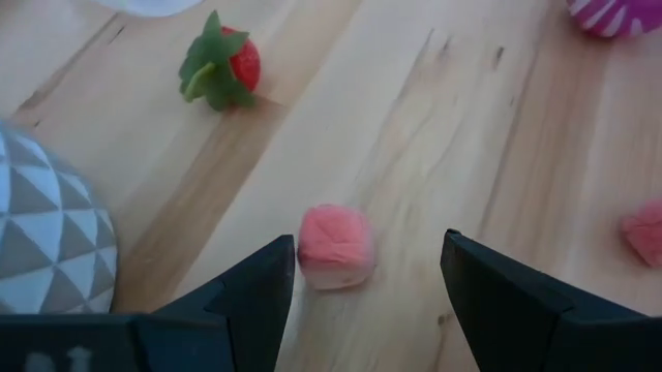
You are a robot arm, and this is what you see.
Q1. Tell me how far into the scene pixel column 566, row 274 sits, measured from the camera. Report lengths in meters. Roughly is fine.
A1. 0.12

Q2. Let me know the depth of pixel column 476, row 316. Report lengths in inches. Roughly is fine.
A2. 3

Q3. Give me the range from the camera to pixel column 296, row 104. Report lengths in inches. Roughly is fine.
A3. 6

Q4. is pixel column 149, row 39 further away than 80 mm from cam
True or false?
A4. true

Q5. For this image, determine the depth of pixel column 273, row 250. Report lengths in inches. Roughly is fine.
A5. 4

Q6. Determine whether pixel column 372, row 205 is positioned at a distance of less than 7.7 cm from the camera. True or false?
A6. false

